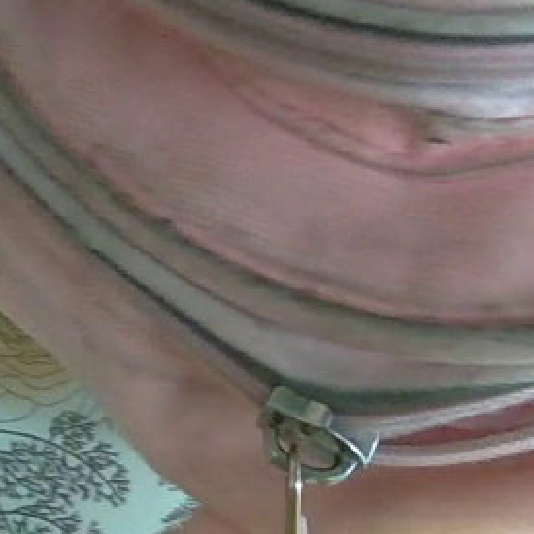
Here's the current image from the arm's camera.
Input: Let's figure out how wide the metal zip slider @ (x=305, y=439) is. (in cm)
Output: 1.1 centimetres or so.
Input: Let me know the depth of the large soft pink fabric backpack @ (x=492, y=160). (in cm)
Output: The camera is 11.7 centimetres from the large soft pink fabric backpack @ (x=492, y=160).
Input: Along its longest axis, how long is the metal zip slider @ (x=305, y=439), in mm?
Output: I'd guess 17 millimetres.
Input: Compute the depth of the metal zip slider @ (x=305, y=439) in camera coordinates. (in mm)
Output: 114 millimetres or so.
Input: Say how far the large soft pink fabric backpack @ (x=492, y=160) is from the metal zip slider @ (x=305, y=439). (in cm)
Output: Looks like 5.2 centimetres.
